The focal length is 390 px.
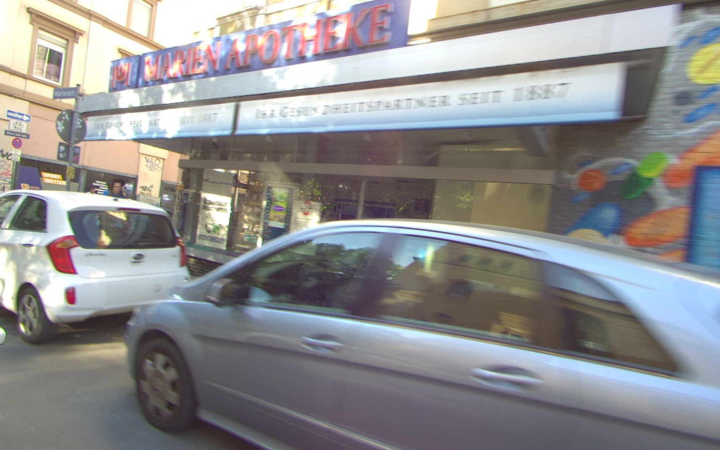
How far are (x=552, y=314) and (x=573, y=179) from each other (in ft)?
7.95

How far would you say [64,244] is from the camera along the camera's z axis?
3.88 m

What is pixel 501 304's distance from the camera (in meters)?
2.92

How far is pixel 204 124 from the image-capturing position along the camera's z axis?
231 inches

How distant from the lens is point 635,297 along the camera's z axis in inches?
59.1

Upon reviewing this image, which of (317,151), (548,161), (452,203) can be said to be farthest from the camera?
(317,151)

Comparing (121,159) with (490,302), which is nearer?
(490,302)

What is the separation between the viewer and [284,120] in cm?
498

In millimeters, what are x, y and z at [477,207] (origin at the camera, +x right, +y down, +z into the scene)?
(1792, -258, 5853)

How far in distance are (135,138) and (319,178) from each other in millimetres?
3246

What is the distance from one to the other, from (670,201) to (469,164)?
8.46 feet

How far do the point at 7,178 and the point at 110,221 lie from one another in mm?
17047

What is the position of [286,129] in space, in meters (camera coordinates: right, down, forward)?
(-0.93, -1.15, 4.91)

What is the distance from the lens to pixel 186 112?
613 cm

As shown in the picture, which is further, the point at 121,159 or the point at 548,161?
the point at 121,159

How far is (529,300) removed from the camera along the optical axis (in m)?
2.87

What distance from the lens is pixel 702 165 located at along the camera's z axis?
3927 millimetres

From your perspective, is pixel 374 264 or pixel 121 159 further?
pixel 121 159

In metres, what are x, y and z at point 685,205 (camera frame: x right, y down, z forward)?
(3.40, -0.19, 3.97)

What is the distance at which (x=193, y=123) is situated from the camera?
6.00m

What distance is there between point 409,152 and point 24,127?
55.4ft

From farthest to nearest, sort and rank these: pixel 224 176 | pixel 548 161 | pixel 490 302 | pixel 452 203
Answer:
pixel 224 176 > pixel 452 203 > pixel 548 161 > pixel 490 302

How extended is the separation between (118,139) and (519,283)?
761 cm
